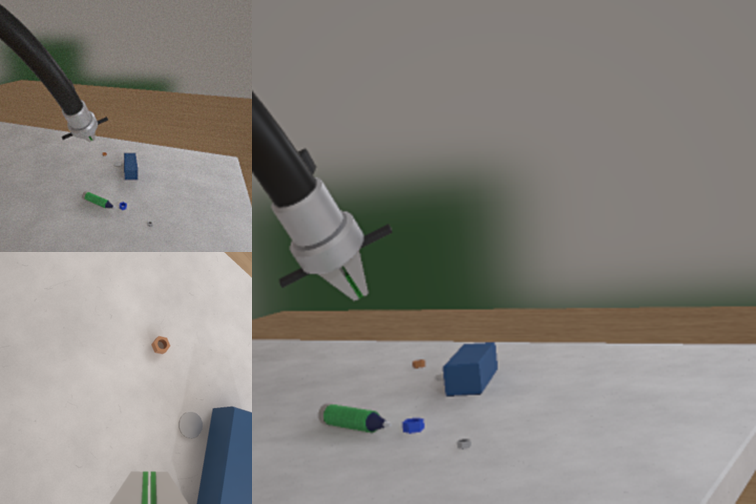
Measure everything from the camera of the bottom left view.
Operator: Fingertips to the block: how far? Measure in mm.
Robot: Roughly 115 mm.
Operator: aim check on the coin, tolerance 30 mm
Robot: No.
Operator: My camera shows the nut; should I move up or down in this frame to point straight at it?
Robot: Up.
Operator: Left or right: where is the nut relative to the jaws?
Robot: Right.
